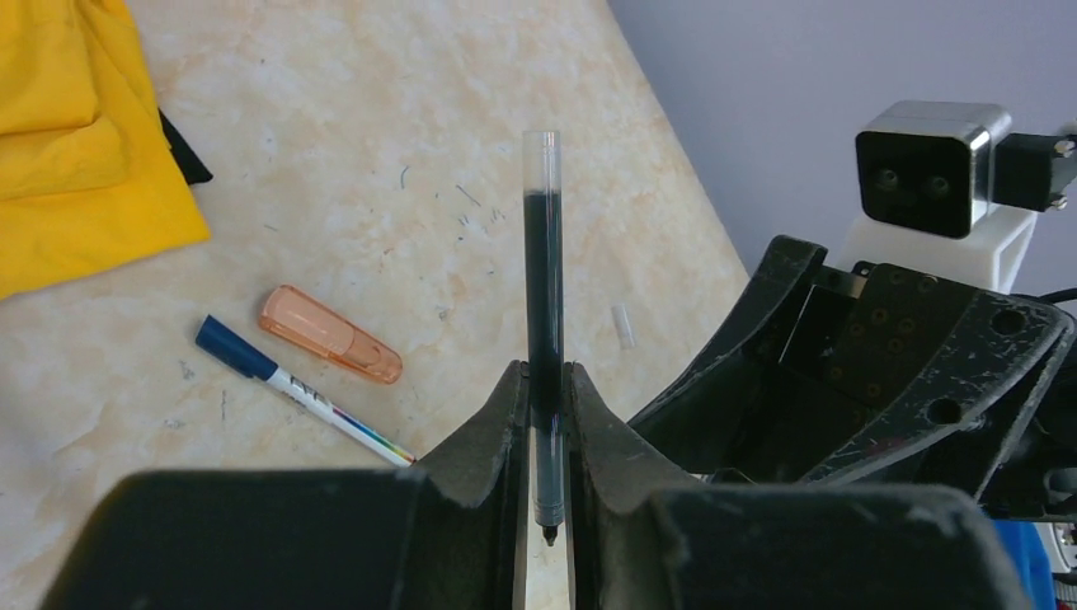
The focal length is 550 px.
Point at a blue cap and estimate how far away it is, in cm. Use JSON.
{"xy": [215, 339], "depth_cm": 26.7}
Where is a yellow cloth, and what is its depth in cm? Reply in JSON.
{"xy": [99, 209], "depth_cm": 23.5}
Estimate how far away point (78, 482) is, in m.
0.23
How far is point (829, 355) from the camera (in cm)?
20.9
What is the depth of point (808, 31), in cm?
62.3
